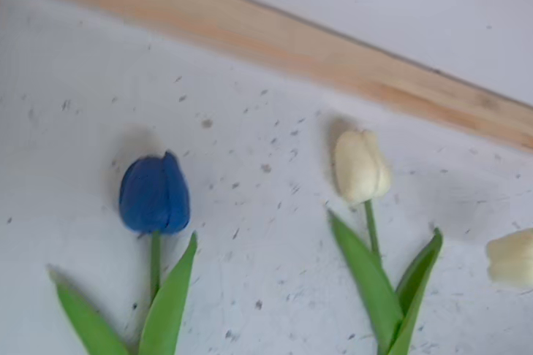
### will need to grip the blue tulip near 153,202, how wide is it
1.4 inches

